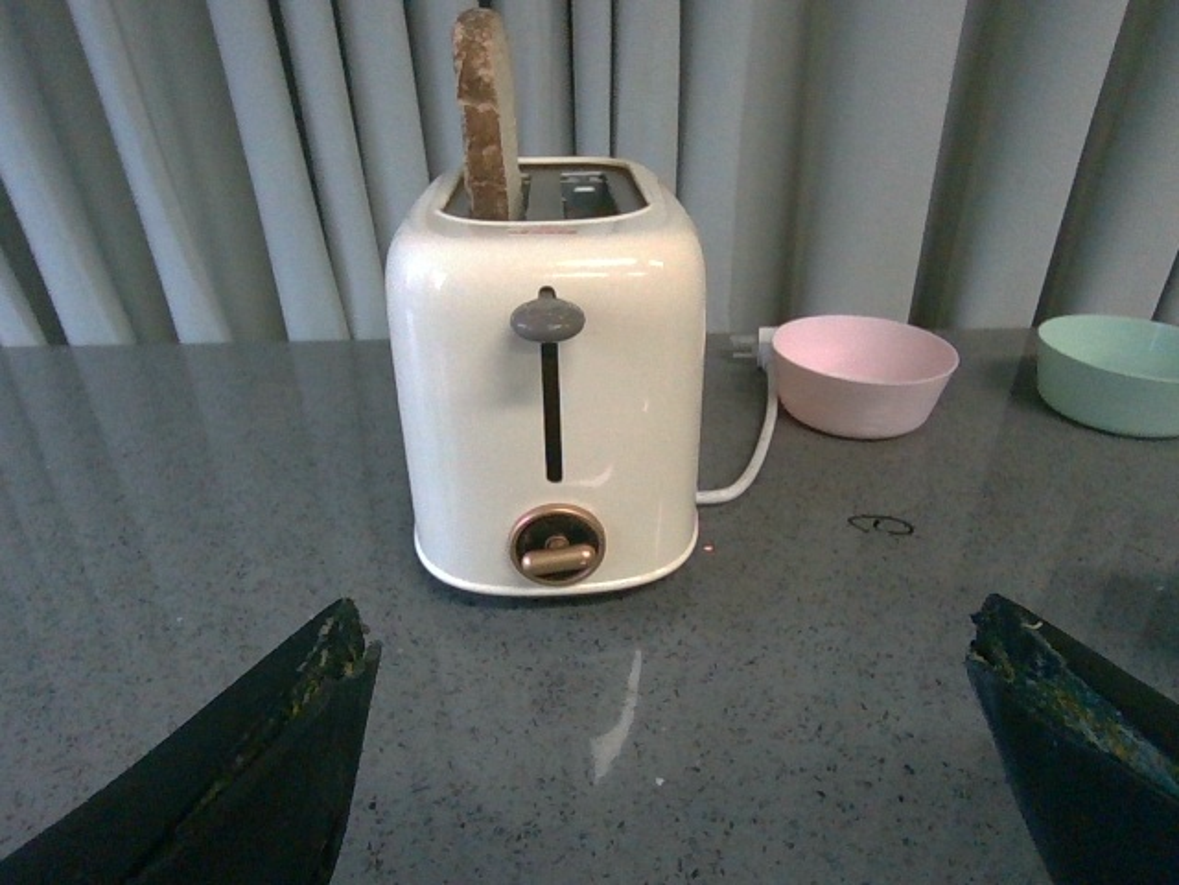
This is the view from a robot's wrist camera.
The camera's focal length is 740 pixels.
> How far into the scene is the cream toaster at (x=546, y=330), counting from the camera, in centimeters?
22.5 cm
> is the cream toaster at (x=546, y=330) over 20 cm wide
no
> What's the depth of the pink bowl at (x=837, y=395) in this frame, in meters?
0.441 m
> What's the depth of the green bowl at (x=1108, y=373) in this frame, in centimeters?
44.3 cm
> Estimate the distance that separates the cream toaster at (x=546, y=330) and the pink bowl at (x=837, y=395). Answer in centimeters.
27.0 cm
